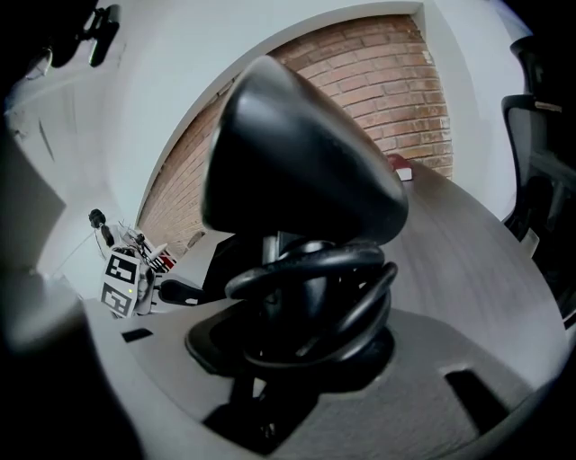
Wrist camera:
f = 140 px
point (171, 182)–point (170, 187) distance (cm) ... 8
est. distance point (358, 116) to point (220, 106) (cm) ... 72
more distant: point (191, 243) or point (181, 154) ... point (191, 243)
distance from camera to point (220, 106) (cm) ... 56
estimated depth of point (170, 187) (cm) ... 110
